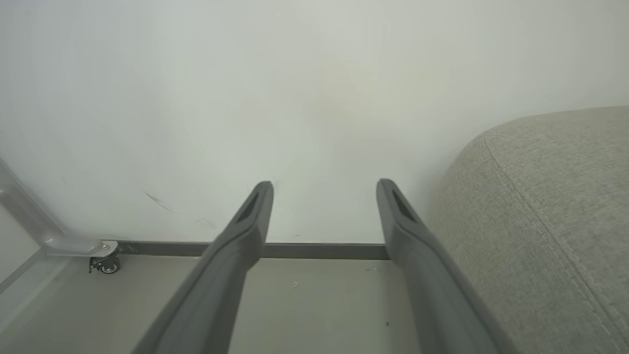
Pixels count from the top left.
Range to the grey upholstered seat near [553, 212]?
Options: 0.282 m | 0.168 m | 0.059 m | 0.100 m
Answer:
0.168 m
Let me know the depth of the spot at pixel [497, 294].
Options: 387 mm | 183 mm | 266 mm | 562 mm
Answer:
183 mm
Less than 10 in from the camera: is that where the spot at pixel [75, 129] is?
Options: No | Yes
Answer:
No
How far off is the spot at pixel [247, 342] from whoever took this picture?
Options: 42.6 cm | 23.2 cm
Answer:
42.6 cm
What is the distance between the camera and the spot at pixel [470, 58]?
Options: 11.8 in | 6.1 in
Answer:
11.8 in
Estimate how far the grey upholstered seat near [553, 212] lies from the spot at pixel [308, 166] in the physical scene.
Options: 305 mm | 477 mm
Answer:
305 mm
